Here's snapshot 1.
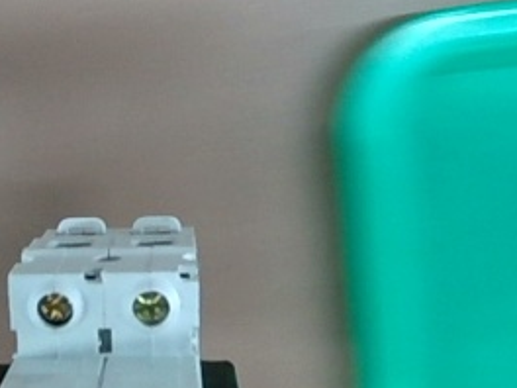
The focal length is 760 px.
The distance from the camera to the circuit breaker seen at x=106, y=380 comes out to 5.4 in.
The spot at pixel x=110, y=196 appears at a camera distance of 10.5 in.
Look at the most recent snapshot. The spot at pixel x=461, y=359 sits 11.5 in from the camera.
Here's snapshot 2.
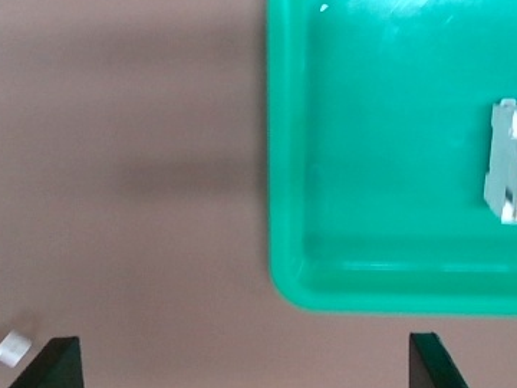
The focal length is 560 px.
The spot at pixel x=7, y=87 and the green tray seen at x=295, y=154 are 8.8 in apart.
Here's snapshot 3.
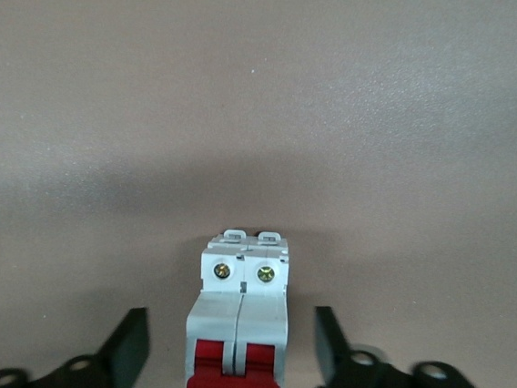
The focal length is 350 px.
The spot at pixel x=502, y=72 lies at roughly 6.5 in from the camera.
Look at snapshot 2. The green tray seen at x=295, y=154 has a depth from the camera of 15.7 in.
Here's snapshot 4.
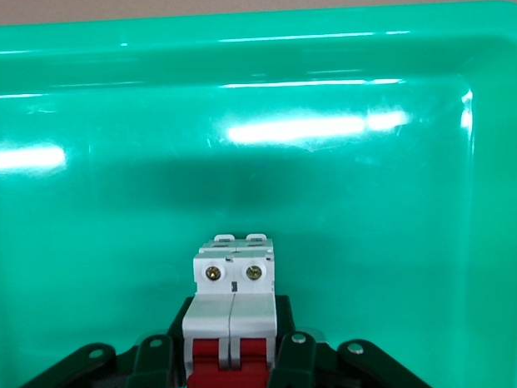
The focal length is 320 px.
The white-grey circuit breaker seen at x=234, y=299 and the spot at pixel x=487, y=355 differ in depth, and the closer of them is the white-grey circuit breaker seen at x=234, y=299.
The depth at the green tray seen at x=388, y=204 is 7.0 in.
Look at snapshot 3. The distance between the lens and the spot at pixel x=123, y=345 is 4.9 in.
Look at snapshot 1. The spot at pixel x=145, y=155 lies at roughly 10.4 in from the camera.
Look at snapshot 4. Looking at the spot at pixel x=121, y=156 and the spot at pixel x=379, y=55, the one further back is the spot at pixel x=121, y=156.
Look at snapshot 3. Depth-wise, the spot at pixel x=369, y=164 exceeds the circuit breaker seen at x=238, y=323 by 1.8 in.
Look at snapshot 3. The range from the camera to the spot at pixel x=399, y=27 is 6.5 in.
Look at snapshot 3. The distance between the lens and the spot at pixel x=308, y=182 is 7.0 in.
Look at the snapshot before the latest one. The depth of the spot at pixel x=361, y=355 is 4.3 in.
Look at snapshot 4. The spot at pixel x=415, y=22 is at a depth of 5.4 in.
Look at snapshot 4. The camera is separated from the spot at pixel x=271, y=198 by 7.1 in.
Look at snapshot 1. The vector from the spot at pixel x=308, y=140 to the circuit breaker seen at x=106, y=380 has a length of 5.7 in.
